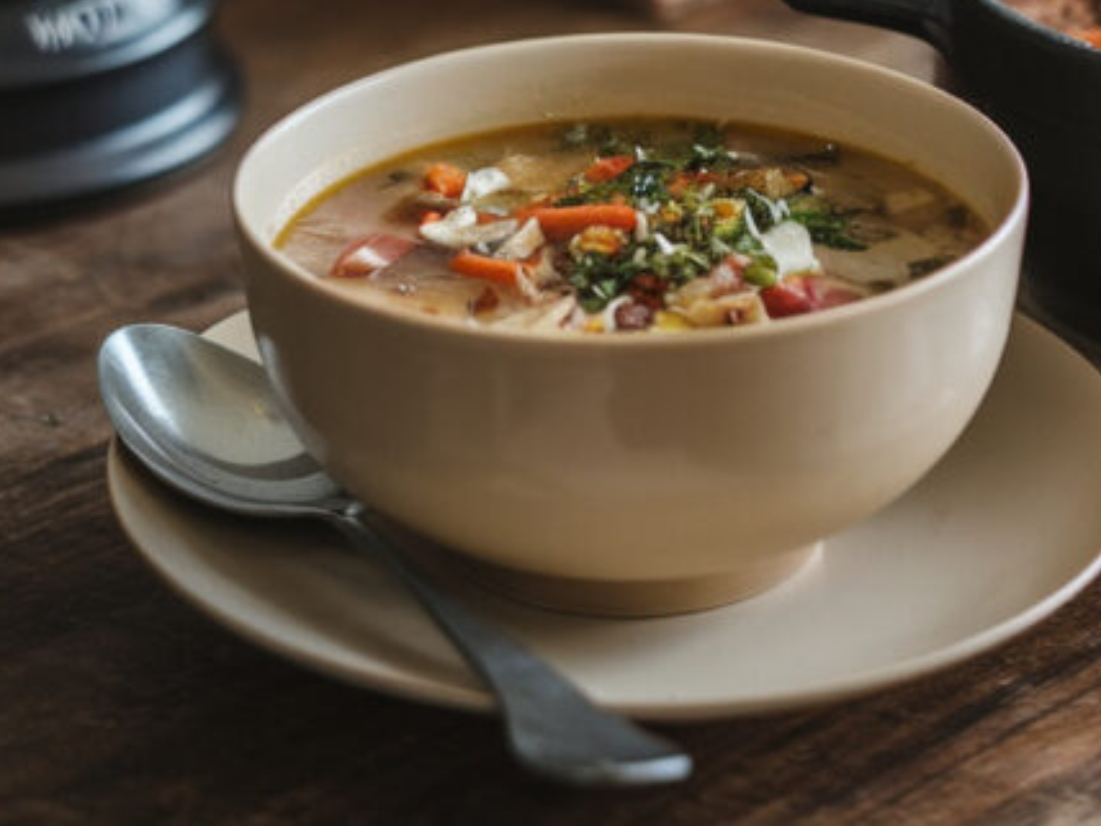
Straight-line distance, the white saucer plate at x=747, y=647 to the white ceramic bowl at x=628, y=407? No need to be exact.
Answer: Approx. 8 cm.
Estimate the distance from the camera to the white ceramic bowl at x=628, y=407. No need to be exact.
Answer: Approx. 81 cm.
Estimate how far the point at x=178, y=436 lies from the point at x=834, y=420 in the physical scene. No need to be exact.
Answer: Approx. 16 cm.
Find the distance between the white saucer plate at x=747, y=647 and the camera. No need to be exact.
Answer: Approx. 86 cm.
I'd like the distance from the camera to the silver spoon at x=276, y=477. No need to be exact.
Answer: Approx. 89 cm.
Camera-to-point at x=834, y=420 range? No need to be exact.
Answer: Approx. 82 cm.
